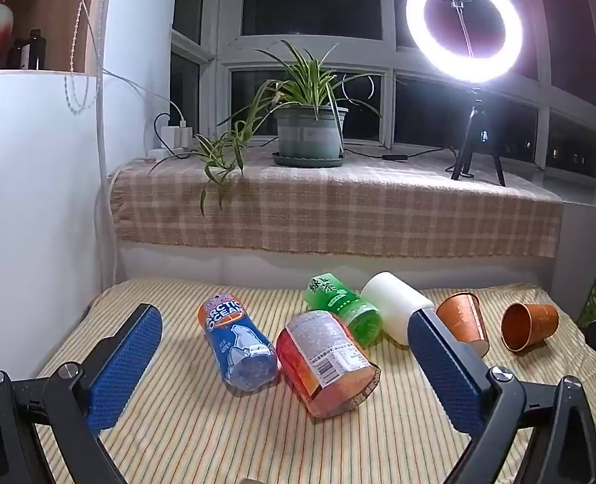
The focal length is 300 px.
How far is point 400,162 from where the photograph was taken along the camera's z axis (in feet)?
2.234

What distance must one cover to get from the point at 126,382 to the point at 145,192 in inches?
18.48

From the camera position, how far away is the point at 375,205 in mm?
466

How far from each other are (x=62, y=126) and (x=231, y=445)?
0.496 meters

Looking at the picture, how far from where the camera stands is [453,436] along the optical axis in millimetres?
231

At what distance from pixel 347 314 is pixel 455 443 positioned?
0.668 ft

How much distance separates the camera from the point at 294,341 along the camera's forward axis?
288 millimetres

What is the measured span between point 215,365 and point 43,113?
43.5 cm

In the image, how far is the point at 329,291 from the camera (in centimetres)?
40.5

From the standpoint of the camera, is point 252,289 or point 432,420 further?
point 252,289

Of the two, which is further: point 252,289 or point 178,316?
point 252,289

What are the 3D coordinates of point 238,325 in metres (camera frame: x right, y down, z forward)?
(-0.065, 0.094, 0.322)

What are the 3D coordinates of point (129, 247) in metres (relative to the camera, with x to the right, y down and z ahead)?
(-0.329, 0.014, 0.519)

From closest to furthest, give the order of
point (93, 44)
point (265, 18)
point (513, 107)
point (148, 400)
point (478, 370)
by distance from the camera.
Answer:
point (478, 370) < point (148, 400) < point (93, 44) < point (265, 18) < point (513, 107)

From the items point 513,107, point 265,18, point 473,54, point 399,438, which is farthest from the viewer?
point 513,107

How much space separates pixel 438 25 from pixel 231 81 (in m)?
0.880

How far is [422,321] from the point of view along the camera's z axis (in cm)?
9.3

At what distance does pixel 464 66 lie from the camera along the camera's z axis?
1.468 feet

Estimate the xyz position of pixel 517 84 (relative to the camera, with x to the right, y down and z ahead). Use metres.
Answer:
(1.063, -0.720, 0.979)

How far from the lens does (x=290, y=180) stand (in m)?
0.460

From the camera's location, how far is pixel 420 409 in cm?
27.2

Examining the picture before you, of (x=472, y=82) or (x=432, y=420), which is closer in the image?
(x=432, y=420)

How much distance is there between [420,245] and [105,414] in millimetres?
505
